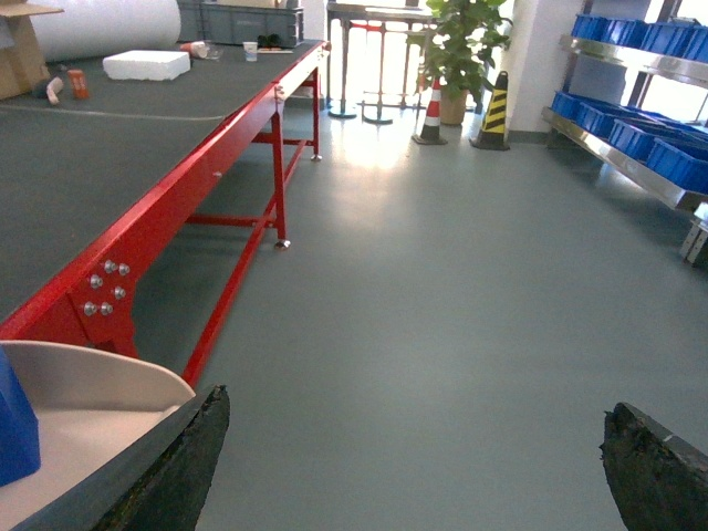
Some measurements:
**Question:** What's the distance from my viewpoint to the spot at (653, 509)? No need to be exact. Reply in plain English.
**Answer:** Judging by eye, the spot at (653, 509) is 8 cm from the camera.

**Question:** How far is the spot at (154, 482) from me, looking through this camera? No need to be exact. Reply in plain English.
**Answer:** The spot at (154, 482) has a depth from the camera of 7 cm.

**Question:** What's the camera depth reading for the spot at (64, 377)? No need to be exact. Reply in plain English.
**Answer:** The camera is separated from the spot at (64, 377) by 27 cm.

**Question:** How far from the camera would you say the spot at (99, 435) is? No need to be exact. Reply in plain English.
**Answer:** Measured from the camera, the spot at (99, 435) is 27 cm away.

**Question:** Estimate depth: the spot at (102, 269). No need to be exact. Reply in plain English.
**Answer:** The depth at the spot at (102, 269) is 66 cm.

